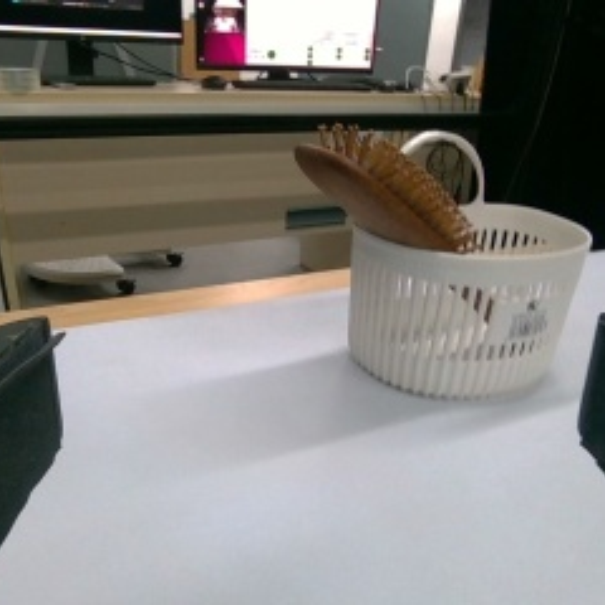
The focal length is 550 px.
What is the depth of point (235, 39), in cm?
172.4
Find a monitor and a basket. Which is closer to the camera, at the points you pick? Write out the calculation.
Monitor: at (273, 36), depth ≈ 175.3 cm
Basket: at (457, 316), depth ≈ 32.8 cm
Depths: 32.8 < 175.3
Closer to the camera: basket
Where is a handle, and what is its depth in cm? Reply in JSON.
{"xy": [427, 137], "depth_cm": 38.6}
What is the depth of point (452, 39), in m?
4.976
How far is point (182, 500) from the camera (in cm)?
27.1
